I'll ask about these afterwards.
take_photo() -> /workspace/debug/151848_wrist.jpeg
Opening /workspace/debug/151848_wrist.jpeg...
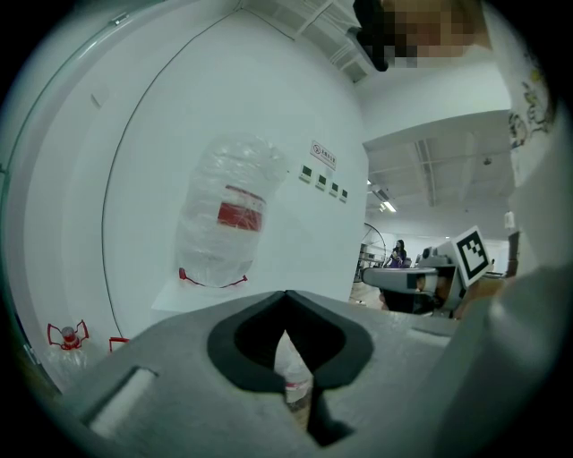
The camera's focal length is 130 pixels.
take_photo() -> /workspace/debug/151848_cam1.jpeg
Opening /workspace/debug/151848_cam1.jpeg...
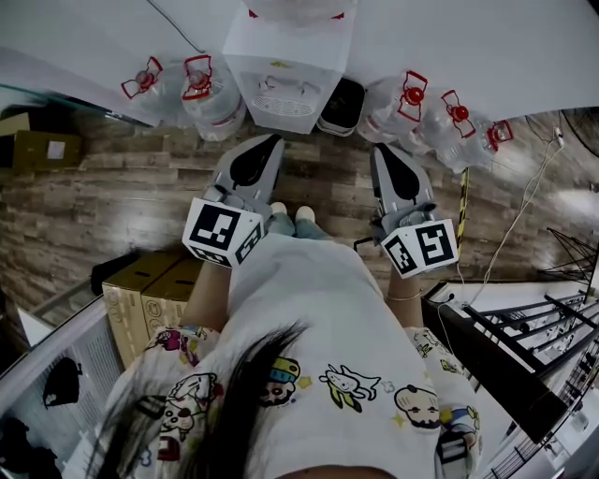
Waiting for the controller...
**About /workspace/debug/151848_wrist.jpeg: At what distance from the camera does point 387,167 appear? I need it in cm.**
282.2cm

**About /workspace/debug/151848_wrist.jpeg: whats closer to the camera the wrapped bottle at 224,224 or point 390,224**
The wrapped bottle at 224,224

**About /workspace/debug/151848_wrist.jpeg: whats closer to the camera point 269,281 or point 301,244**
Point 269,281

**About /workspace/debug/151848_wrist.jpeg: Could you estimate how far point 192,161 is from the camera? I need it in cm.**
45.3cm

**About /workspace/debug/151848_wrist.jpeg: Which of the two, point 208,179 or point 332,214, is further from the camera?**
Point 332,214

